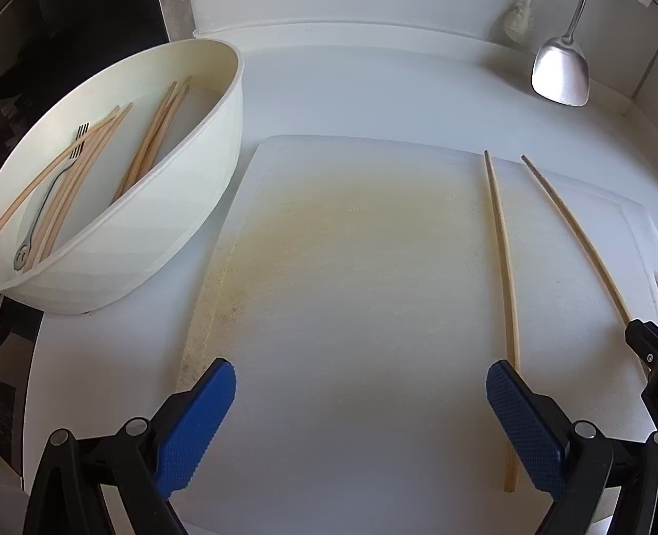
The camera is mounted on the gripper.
### depth of the counter @ 361,77
Give it in centimetres. Reply in plain English.
31 cm, roughly.

### For this image, determine the depth of the white bowl @ 165,237. Give it in centimetres. Reply in plain English.
It's 17 cm away.

### depth of the spot at 473,151
Give it in centimetres. Reply in plain English.
24 cm or so.

### Tell me the distance between the counter @ 361,77 and the white bowl @ 165,237. Give it in centimetres. Reply in plain English.
It comes to 28 cm.

### Which of the spot at 575,388 and the spot at 146,107 is at the greater distance from the camera? Reply in plain English.
The farther one is the spot at 146,107.

### How much more distant than the spot at 311,446 is the spot at 329,75 in centimetres? Reply in plain English.
18 cm farther.

### quick q: the spot at 371,159 farther from cam than the spot at 143,291? Write 1 for yes and 0 for no.
1

